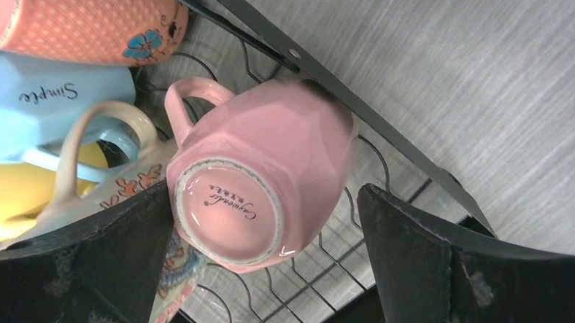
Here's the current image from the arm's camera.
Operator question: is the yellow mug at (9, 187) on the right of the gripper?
no

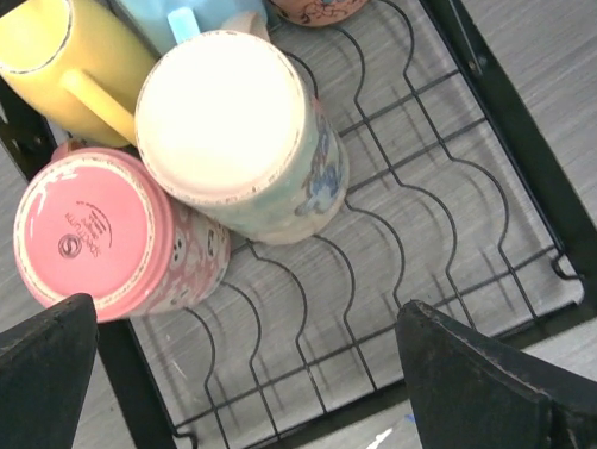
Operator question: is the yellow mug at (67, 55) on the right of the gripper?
no

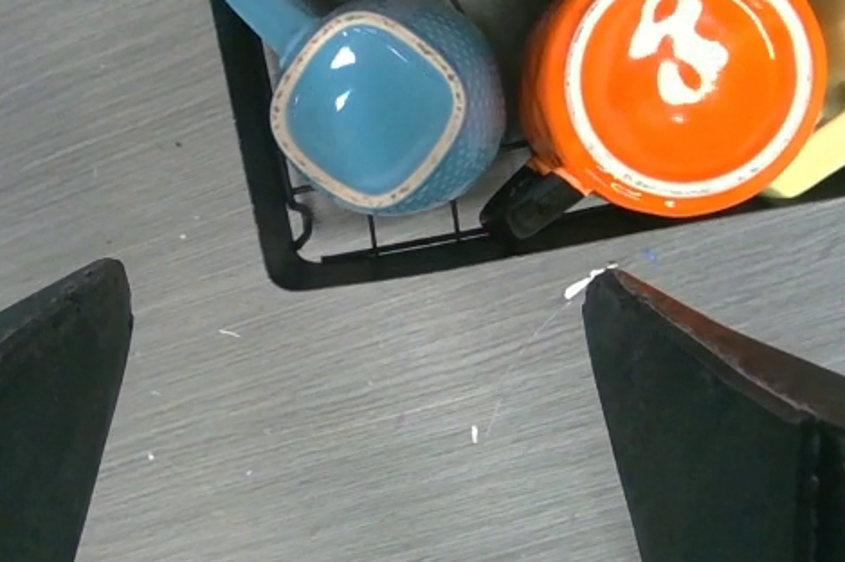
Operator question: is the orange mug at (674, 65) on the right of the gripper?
yes

